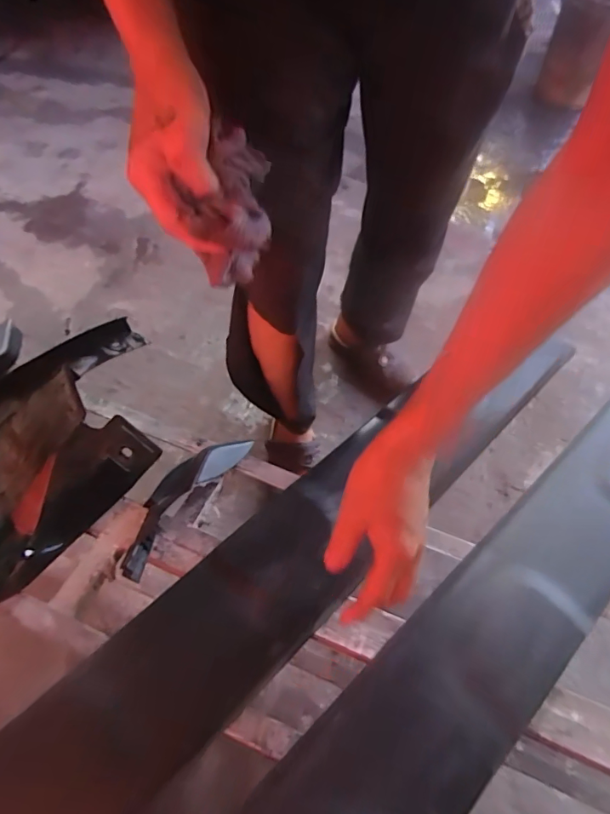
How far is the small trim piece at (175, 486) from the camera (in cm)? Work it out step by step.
Opposite edges: (240, 440), (127, 579)
Real span: about 20.7 cm
Span in the image = sqrt((240 - 127)^2 + (579 - 440)^2) = 179 px
Focal length: about 480 px
Depth = focal length * real span / span in the image = 480 * 20.7 / 179 = 55.5 cm
